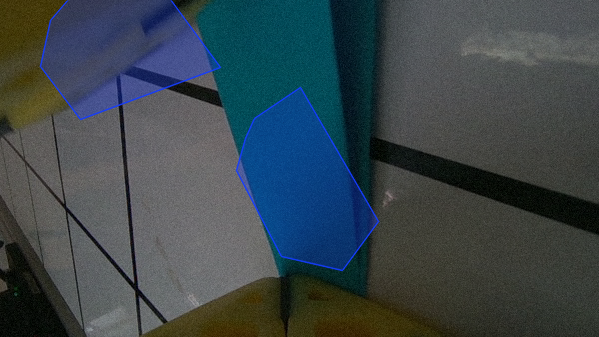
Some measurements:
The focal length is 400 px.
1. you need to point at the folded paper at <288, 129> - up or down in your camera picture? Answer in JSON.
{"value": "up"}
